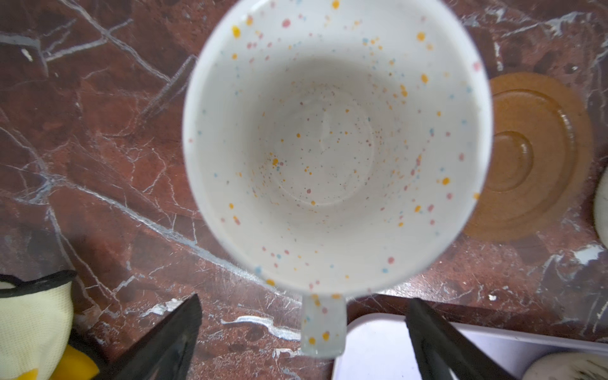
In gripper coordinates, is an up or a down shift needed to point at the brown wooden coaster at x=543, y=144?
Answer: up
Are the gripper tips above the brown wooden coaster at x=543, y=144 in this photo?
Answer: no
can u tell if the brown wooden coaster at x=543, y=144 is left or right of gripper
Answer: right
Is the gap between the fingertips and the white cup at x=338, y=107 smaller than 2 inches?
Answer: no
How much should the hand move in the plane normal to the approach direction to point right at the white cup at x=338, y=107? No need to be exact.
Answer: 0.02 meters right, 0.07 meters up
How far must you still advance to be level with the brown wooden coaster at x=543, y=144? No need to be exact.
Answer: 0.08 meters
